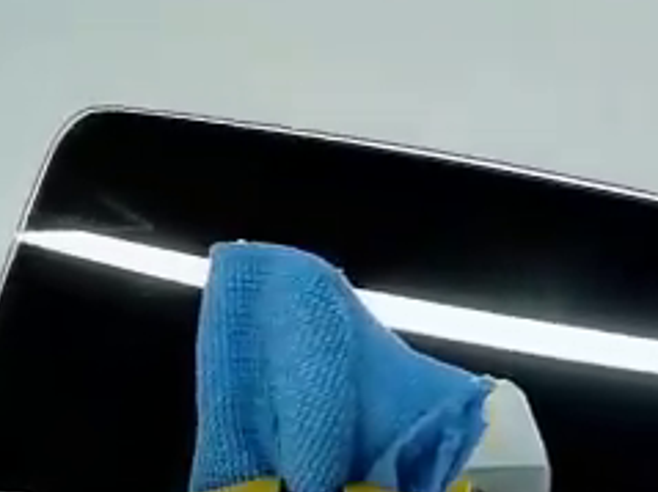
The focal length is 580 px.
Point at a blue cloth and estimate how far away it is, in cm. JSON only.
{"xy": [317, 397], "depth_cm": 10.8}
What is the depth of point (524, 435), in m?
0.112
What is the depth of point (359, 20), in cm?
17.6
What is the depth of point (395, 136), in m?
0.158
